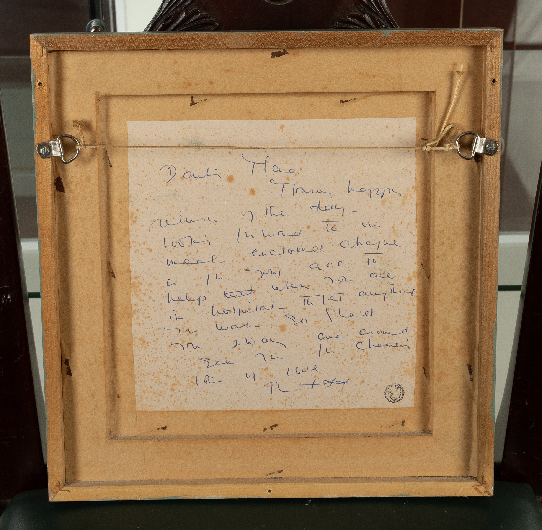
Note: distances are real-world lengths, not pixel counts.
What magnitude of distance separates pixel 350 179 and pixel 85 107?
1.11 ft

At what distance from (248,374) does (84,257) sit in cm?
26

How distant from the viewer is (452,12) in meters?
0.67

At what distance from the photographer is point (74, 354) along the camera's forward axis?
0.56 m

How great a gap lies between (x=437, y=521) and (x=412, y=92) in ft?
1.77

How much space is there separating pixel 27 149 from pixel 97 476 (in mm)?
516

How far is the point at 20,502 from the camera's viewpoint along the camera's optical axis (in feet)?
1.93

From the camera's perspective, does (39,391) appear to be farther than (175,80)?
Yes

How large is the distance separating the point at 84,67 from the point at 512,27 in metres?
0.64

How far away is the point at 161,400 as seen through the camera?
22.6 inches

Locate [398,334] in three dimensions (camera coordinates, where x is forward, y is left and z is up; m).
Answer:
(0.57, -0.17, -0.09)

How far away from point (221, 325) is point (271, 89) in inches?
11.9

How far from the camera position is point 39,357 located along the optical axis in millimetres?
787

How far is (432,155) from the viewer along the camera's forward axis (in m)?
0.54

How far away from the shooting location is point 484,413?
0.56 metres

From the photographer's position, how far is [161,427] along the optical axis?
0.57 meters

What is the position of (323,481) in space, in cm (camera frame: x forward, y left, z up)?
(57, -7, -28)

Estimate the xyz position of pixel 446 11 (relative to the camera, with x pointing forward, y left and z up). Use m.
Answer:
(0.67, -0.27, 0.39)

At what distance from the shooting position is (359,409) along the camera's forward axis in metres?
0.58
